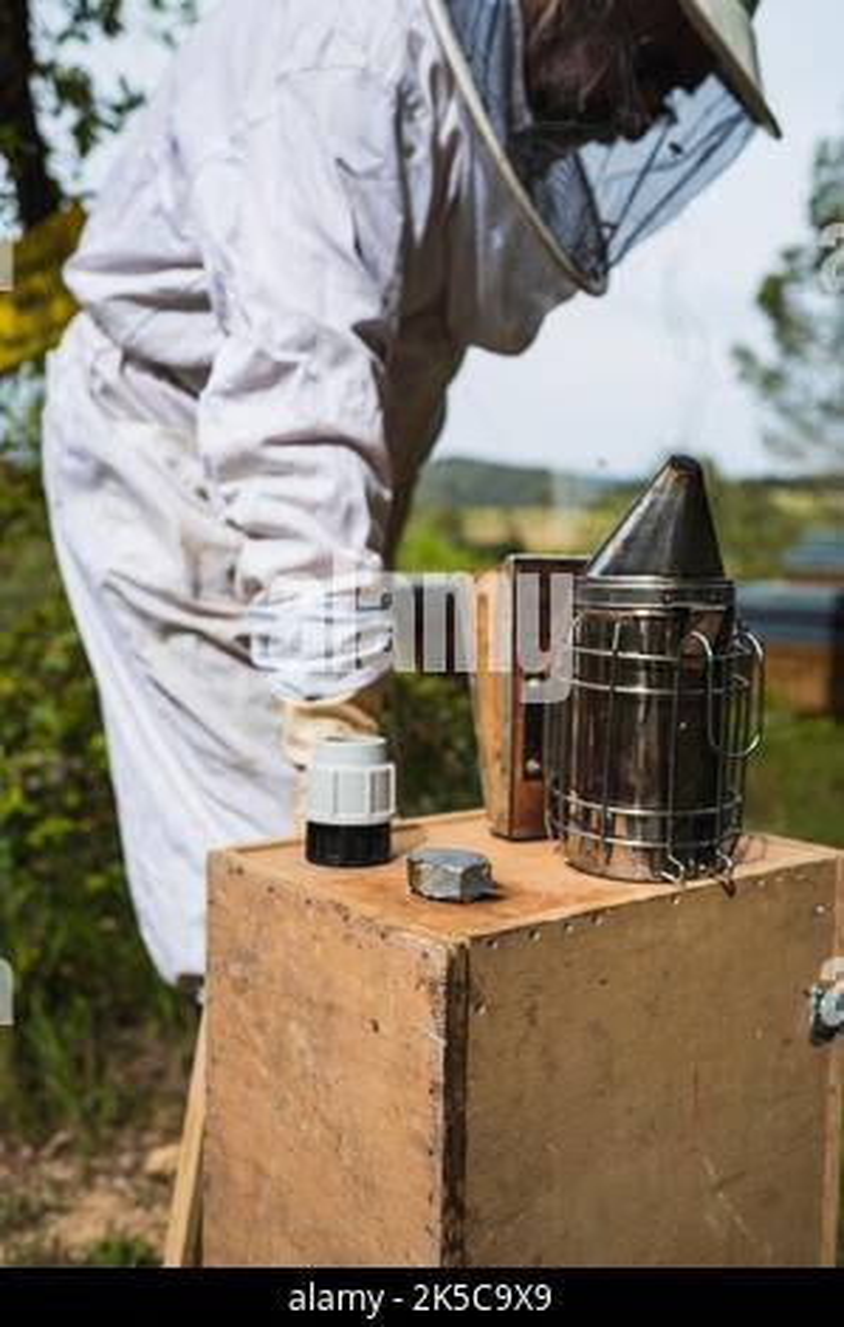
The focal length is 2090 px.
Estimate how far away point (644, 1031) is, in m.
1.30
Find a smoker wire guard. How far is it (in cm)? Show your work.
Pixel: (670, 690)
Edges: (636, 876), (687, 588)
Size in pixels = sqrt((687 - 636)^2 + (876 - 588)^2) = 292 px
Physical size: about 18.6 cm
Distance = focal length * physical size / size in pixels = 2090 * 18.6 / 292 = 133.1 cm
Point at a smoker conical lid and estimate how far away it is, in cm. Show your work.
Pixel: (664, 532)
Edges: (597, 577), (704, 481)
Size in pixels = sqrt((704 - 597)^2 + (577 - 481)^2) = 144 px
Physical size: about 9.0 cm
Distance = focal length * physical size / size in pixels = 2090 * 9.0 / 144 = 130.6 cm
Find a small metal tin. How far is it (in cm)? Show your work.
Pixel: (450, 876)
Edges: (407, 868), (495, 887)
Size in pixels = sqrt((495 - 407)^2 + (887 - 868)^2) = 90 px
Physical size: about 5.5 cm
Distance = focal length * physical size / size in pixels = 2090 * 5.5 / 90 = 127.7 cm
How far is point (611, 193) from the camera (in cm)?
175.7
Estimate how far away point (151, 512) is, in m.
1.78
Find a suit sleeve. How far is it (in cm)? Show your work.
Pixel: (309, 374)
Edges: (309, 74), (309, 695)
Size in pixels = 695 - 74 = 621 px
Physical size: about 44.9 cm
Distance = focal length * physical size / size in pixels = 2090 * 44.9 / 621 = 151.1 cm
